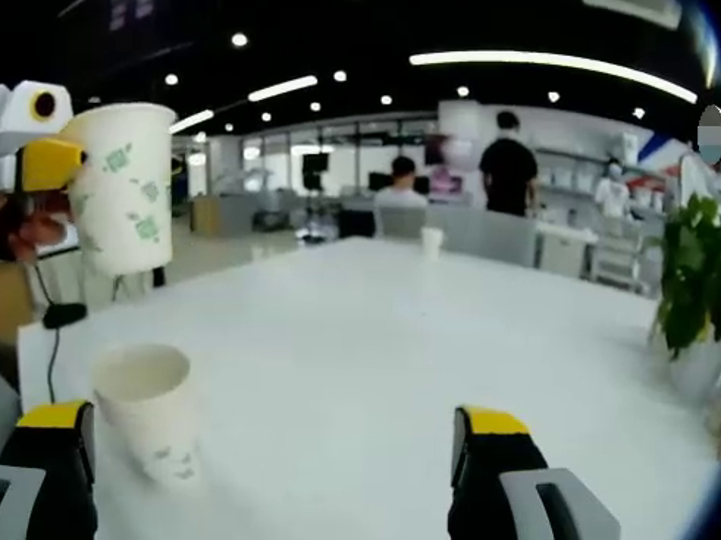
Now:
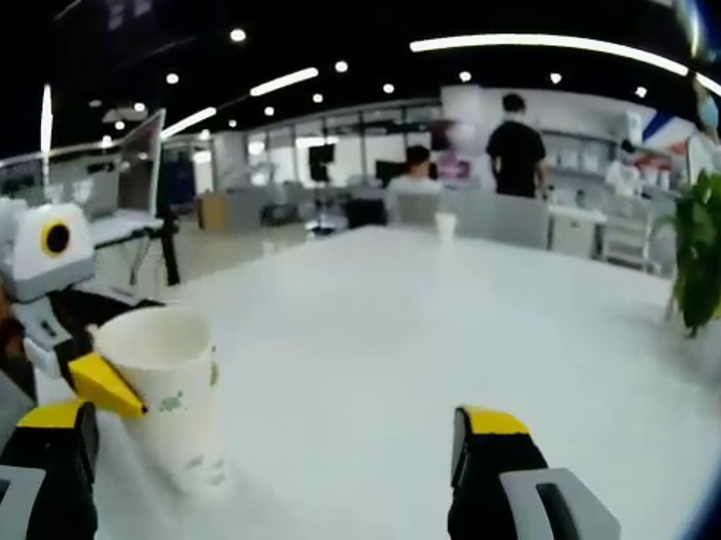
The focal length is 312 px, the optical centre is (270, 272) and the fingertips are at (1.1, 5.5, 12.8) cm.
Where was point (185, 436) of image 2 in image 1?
[152, 427]
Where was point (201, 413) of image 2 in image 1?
[173, 406]
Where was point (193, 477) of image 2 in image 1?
[161, 469]
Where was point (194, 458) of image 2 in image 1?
[161, 450]
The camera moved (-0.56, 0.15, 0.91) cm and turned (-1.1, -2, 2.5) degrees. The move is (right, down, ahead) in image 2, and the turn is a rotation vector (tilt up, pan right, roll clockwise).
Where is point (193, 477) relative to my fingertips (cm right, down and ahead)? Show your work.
Match in image 1: (161, 469)
Lens distortion: too large to triangulate
Depth ≈ 18.1 cm
Right of the camera ≈ -5.5 cm
Down from the camera ≈ 14.6 cm
Offset = (right, down, depth) - fingertips = (-5.5, 14.6, 18.1) - (1.1, 5.5, 12.8) = (-6.6, 9.1, 5.3) cm
Is that point where the fingertips would close? no
